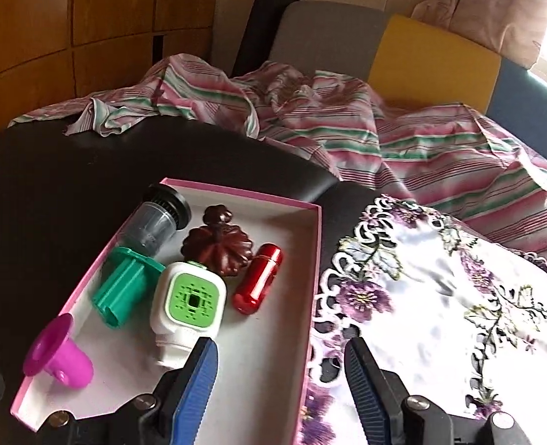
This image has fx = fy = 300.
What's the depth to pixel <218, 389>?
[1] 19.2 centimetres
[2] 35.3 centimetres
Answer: [1] 19.2 centimetres
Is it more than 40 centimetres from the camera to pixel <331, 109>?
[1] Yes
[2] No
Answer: [1] Yes
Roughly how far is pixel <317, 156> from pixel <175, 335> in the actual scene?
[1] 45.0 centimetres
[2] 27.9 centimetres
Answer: [1] 45.0 centimetres
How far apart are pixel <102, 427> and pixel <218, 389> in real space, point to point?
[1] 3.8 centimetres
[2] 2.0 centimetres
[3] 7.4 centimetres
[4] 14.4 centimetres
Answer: [4] 14.4 centimetres
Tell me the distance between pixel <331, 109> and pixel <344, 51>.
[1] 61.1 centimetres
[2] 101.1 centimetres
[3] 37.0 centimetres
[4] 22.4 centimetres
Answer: [3] 37.0 centimetres
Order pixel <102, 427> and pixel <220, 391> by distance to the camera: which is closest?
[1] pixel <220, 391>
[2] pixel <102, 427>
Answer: [2] pixel <102, 427>
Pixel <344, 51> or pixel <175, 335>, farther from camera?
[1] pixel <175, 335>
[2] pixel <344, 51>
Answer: [2] pixel <344, 51>
